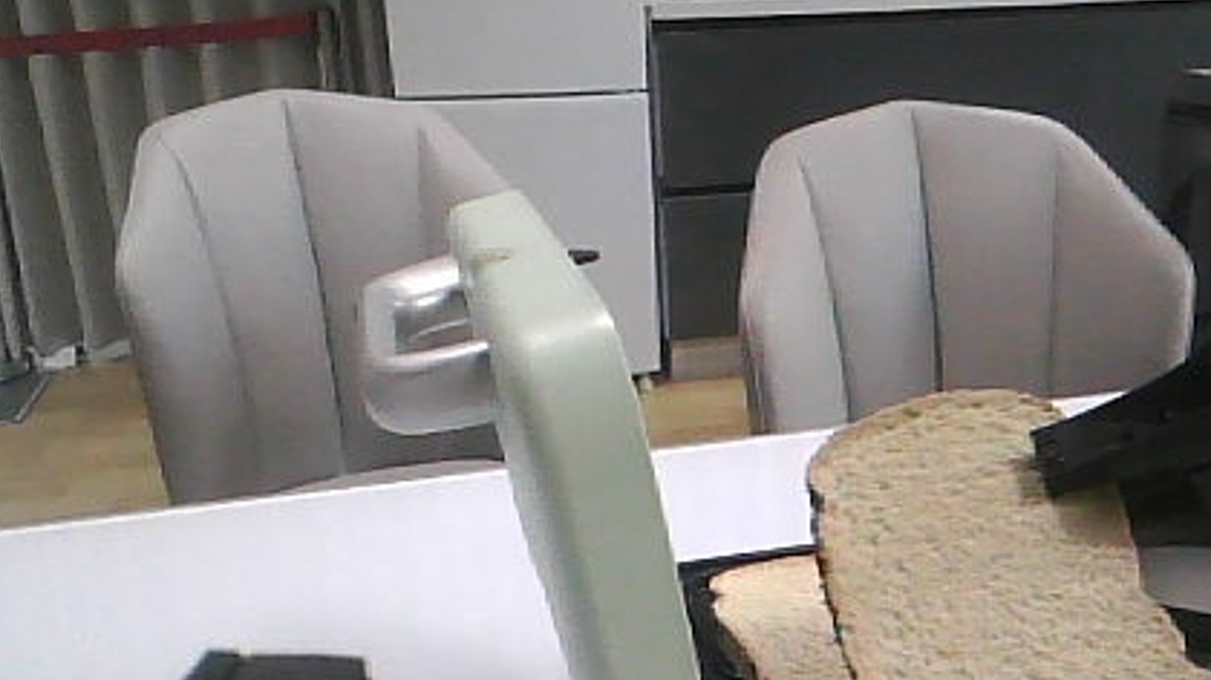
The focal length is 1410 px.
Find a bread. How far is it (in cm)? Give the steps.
Location: (1004, 638)
Endpoints: (838, 615), (1132, 542)
Apparent span = √((1132 - 838)² + (615 - 542)²) = 303 px
Real span ≈ 9.8 cm
Distance from the camera = focal length × real span / apparent span = 1410 × 9.8 / 303 = 45.6 cm
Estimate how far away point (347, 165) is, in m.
1.715
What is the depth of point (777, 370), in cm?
137.2
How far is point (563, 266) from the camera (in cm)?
42.7
